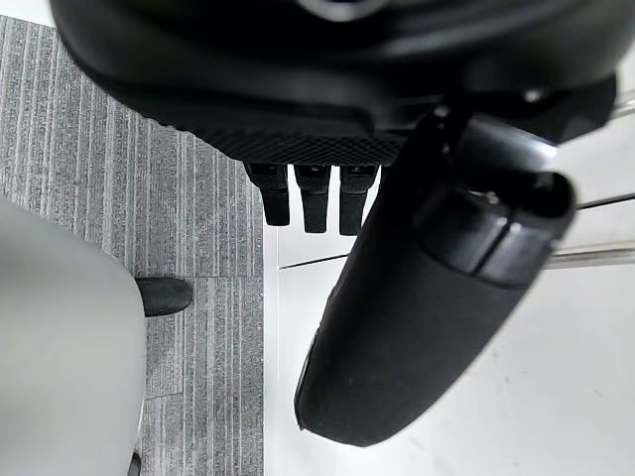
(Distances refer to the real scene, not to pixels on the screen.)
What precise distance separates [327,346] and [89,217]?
61.0 centimetres

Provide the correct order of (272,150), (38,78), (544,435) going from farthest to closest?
1. (38,78)
2. (544,435)
3. (272,150)

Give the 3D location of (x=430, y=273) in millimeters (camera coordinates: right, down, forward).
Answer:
(14, 3, 43)

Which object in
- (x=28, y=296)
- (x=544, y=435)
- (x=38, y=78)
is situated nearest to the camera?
(x=28, y=296)

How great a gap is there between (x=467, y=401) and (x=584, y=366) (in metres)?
0.081

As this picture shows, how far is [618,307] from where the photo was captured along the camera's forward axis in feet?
0.454

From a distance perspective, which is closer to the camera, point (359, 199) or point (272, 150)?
point (272, 150)

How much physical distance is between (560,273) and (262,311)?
547 millimetres

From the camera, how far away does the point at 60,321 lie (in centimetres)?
14.8

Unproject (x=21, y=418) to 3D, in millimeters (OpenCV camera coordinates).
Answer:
(-128, 68, 117)

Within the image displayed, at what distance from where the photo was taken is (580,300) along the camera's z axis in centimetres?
15.1

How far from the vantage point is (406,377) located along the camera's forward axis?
54 millimetres

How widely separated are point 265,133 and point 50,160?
625 mm

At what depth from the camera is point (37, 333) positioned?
13.5 cm

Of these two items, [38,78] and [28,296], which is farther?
[38,78]

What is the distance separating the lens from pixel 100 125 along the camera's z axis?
520 millimetres

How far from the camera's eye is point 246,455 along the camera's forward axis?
1.909 ft

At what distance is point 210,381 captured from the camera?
564 millimetres

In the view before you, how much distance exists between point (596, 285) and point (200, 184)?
2.007ft

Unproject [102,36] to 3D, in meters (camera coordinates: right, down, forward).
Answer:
(-0.033, -0.031, 0.041)

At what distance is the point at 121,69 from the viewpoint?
46mm

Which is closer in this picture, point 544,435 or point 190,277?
point 544,435

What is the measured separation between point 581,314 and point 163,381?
23.73 inches
